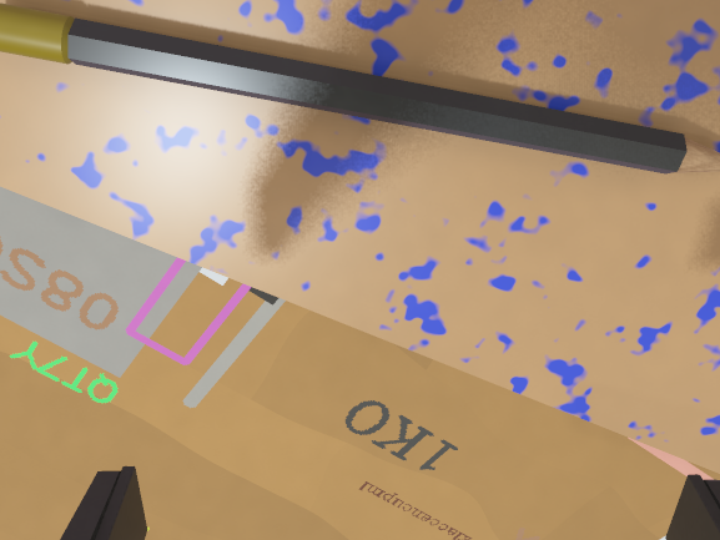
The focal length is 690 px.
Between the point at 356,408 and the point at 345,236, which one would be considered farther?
the point at 356,408

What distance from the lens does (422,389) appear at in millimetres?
172

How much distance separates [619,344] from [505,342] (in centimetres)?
2.7

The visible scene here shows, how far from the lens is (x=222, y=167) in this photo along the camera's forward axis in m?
0.140

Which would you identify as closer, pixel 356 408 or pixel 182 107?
pixel 182 107

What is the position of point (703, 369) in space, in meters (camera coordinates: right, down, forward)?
(0.083, 0.024, 0.167)

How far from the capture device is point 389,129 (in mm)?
136

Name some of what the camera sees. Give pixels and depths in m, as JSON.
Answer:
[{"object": "pencil", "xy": [345, 91], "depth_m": 0.124}]

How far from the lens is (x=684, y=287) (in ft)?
0.509

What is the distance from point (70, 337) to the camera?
164 mm

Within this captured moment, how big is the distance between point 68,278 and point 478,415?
0.346 ft

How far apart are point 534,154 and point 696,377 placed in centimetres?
7.4

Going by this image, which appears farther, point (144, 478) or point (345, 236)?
point (144, 478)

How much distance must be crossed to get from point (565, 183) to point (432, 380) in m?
0.059

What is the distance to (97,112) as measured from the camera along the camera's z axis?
0.134m

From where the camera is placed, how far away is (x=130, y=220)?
14.7 cm

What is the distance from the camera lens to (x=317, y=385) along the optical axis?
0.562 feet

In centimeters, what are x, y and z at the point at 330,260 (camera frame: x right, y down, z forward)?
(-0.7, -0.2, 15.2)
